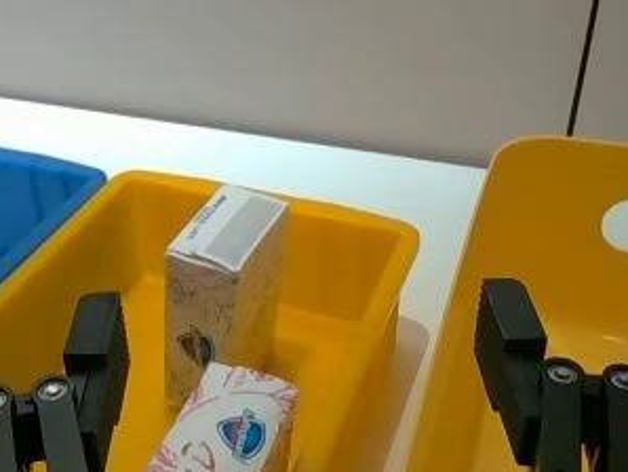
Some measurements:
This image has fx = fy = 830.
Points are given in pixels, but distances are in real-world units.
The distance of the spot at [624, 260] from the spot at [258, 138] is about 30.8 cm.
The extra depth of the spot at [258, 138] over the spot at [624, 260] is 21.1 cm.
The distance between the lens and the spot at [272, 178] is 60.4 cm.
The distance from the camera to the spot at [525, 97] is 58.5 cm.
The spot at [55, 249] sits 41.6 cm from the camera.
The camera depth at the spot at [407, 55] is 58.4 cm.
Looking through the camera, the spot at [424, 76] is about 59.1 cm away.
